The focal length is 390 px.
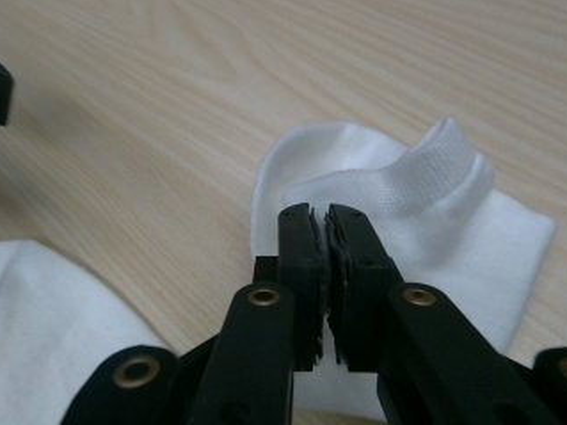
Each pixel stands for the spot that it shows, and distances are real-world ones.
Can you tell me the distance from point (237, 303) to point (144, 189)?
104mm

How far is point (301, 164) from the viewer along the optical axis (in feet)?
0.394

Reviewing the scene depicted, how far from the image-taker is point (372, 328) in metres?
0.074

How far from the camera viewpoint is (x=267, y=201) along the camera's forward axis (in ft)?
0.387

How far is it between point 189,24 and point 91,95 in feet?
0.207

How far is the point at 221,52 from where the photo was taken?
191mm

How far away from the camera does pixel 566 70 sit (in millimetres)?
175

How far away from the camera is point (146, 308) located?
13.5cm

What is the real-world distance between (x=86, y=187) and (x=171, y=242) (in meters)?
0.047

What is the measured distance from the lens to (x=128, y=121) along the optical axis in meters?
0.174

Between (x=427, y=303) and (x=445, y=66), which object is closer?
(x=427, y=303)

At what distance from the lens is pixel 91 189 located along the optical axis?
0.520ft

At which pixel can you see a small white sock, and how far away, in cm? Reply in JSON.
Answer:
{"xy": [445, 219], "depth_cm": 11.4}

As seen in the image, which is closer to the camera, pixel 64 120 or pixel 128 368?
pixel 128 368

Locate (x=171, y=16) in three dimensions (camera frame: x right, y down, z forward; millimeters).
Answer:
(-60, -105, 206)

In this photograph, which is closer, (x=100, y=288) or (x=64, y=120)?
(x=100, y=288)

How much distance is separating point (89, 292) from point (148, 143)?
6.8 cm

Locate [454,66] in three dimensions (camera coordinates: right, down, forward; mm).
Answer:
(80, -68, 179)
